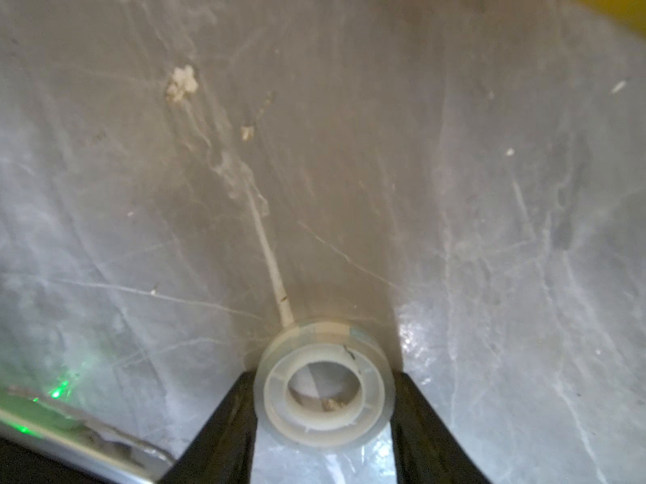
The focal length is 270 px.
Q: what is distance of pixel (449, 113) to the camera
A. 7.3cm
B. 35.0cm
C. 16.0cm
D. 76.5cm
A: A
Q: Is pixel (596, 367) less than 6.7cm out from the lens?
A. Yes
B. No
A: B
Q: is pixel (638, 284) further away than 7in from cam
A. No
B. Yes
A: A
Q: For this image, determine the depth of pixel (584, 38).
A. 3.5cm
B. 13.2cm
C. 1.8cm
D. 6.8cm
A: D
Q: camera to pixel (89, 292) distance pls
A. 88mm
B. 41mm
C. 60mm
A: A
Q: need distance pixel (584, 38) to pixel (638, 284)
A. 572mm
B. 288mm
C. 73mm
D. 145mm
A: C
